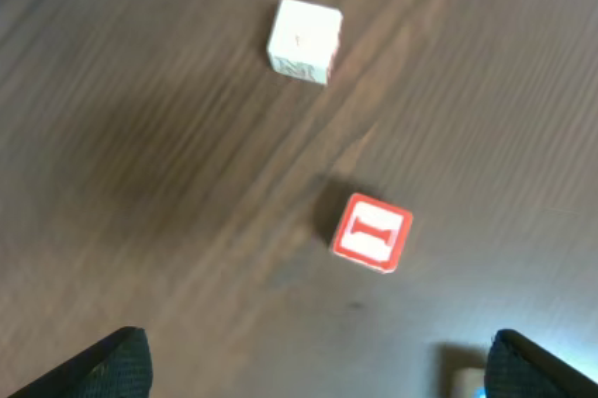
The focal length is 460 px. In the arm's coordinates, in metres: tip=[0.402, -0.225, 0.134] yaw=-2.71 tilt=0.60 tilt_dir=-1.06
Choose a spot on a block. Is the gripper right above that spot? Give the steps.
Block: pixel (303, 47)
Spot straight below the gripper: (326, 293)
Error right in the picture ≈ -0.011 m
Error up in the picture ≈ 0.121 m
Picture right, in the arm's axes = (cos(yaw), sin(yaw)) = (cos(-2.71), sin(-2.71)) = (-0.908, -0.418)
Picture up, in the arm's axes = (-sin(yaw), cos(yaw)) = (0.418, -0.908)
Move = error right × picture right + error up × picture up = -0.011 × (-0.908, -0.418) + 0.121 × (0.418, -0.908) = (0.061, -0.105) m
Goal = tip + move = (0.402, -0.225) + (0.061, -0.105) = (0.463, -0.330) m
Distance to move = √(0.061² + (-0.105)²) = 0.121 m
Lined up (within 0.02 m)? 0.121 ≥ 0.02, so no
